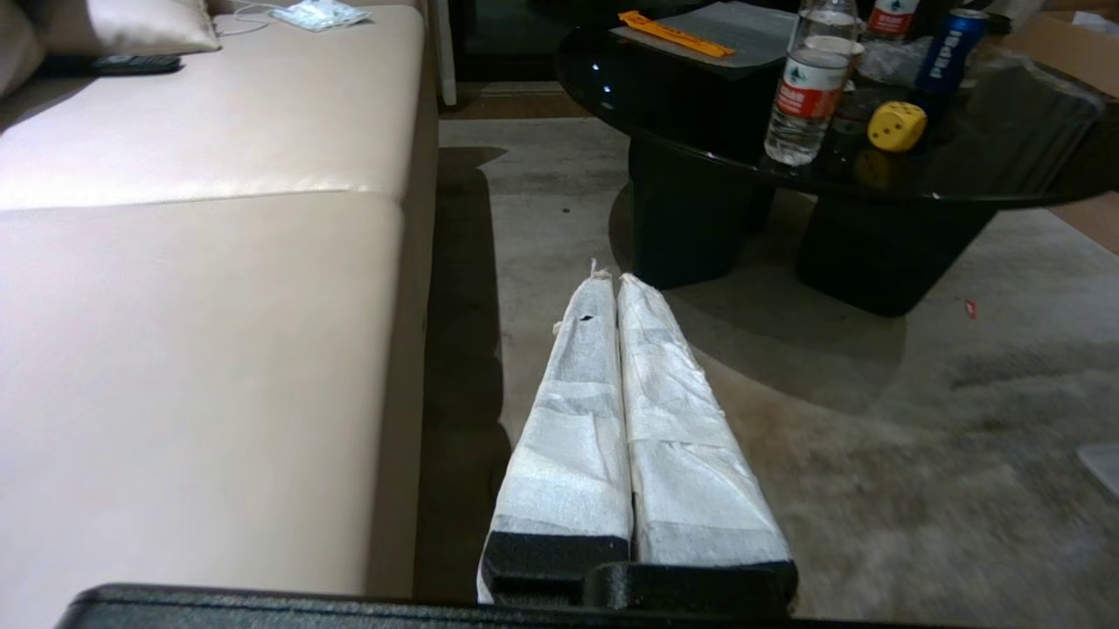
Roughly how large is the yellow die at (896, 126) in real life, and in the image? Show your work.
Physical size ≈ 6.4 cm
Endpoints: (873, 115), (919, 137)
Apparent size = √((919 - 873)² + (137 - 115)²) = 51 px
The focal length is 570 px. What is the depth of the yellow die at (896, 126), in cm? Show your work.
Depth = focal length × physical size / apparent size = 570 × 6.4 / 51 = 71.5 cm
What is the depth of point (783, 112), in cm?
67.4
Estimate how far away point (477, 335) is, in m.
1.084
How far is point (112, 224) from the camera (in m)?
0.573
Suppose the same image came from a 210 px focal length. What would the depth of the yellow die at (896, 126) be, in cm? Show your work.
Depth = focal length × physical size / apparent size = 210 × 6.4 / 51 = 26.4 cm
